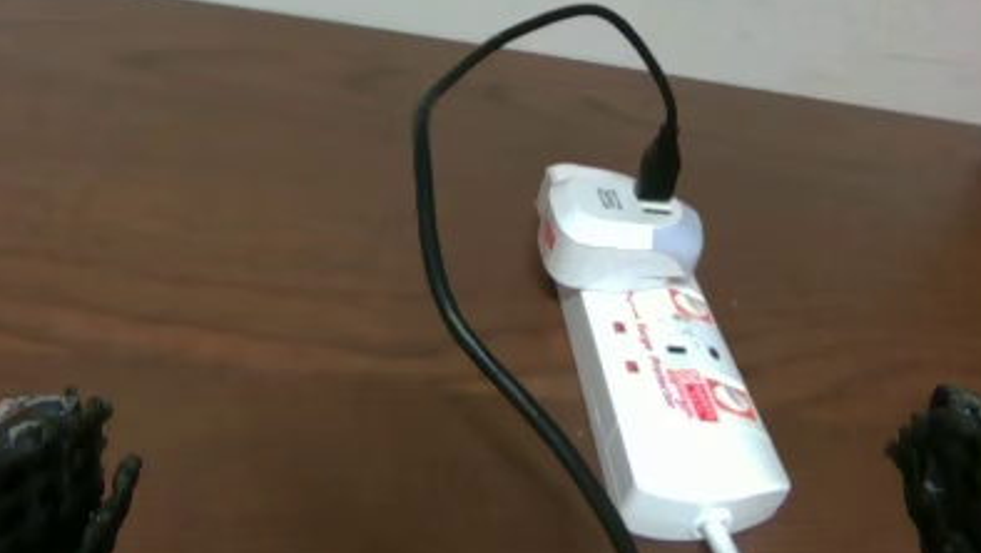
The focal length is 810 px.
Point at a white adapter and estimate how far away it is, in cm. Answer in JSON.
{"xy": [693, 474], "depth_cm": 27.0}
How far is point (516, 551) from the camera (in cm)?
26.0
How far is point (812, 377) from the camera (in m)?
0.363
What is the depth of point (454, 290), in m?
0.369
